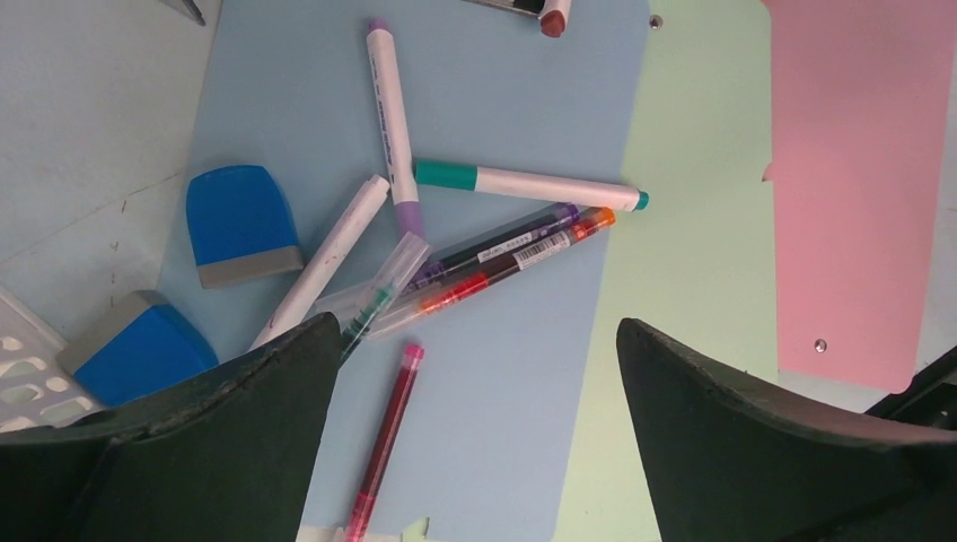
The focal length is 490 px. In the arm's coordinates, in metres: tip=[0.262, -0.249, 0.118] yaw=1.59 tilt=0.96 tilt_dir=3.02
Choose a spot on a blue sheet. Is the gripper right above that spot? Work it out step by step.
Blue sheet: pixel (519, 96)
Going straight down, the gripper lands at: (438, 319)
Gap right in the image: about 0.042 m
Gap up in the image: about 0.119 m
Image right, in the arm's axes = (cos(yaw), sin(yaw)) = (cos(1.59), sin(1.59)) = (-0.019, 1.000)
Image up, in the arm's axes = (-sin(yaw), cos(yaw)) = (-1.000, -0.019)
Move = gap right * image right + gap up * image up = 0.042 * (-0.019, 1.000) + 0.119 * (-1.000, -0.019) = (-0.120, 0.040) m
Target = tip + move = (0.262, -0.249) + (-0.120, 0.040) = (0.142, -0.209) m
Length of the move = sqrt((-0.120)^2 + 0.040^2) = 0.126 m
Lined up (within 0.02 m)? 0.126 >= 0.02, so no
